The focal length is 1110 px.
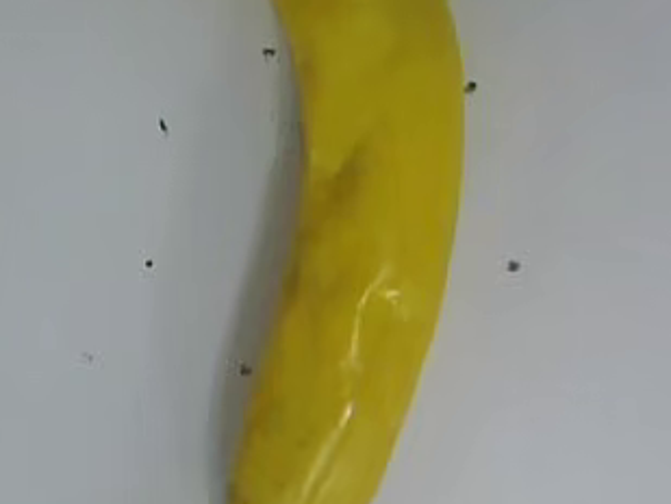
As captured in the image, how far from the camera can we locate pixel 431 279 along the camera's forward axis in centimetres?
23.5

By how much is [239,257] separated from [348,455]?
53mm

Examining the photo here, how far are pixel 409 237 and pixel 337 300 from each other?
20mm

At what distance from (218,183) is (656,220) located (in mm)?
104

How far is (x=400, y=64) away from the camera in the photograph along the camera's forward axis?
8.77 inches

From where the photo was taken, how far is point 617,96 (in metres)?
0.259

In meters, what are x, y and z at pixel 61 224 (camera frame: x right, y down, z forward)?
(-0.063, -0.006, 0.257)

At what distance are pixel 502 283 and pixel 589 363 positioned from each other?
2.9 centimetres

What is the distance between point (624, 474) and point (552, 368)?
3.2 cm

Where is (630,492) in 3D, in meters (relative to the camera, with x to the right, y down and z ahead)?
(0.071, 0.058, 0.275)

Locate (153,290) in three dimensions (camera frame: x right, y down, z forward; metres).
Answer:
(-0.042, 0.009, 0.261)

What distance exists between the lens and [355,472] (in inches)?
9.51

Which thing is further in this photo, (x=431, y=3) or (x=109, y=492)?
(x=109, y=492)

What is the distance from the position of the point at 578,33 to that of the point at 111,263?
0.397 feet

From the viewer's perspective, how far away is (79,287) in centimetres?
26.0

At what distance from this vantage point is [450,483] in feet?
0.895

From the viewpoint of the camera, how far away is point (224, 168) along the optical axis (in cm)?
25.7

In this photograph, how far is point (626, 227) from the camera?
26.4 cm

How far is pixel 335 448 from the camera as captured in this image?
9.34 inches
